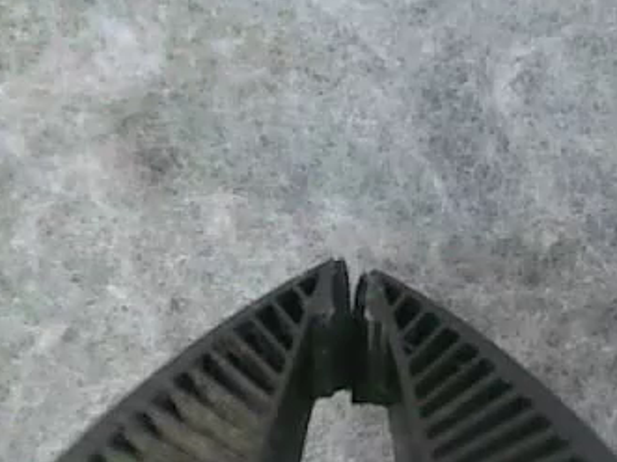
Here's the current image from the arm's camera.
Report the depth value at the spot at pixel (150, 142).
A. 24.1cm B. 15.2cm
B
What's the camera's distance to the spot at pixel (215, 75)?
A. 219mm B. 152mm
B
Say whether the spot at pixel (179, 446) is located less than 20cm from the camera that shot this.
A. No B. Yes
B
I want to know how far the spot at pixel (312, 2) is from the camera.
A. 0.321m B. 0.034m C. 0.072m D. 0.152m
D
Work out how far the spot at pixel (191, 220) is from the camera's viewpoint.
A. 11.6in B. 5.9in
B
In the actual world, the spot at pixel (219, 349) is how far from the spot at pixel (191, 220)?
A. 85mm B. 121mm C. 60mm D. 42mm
D
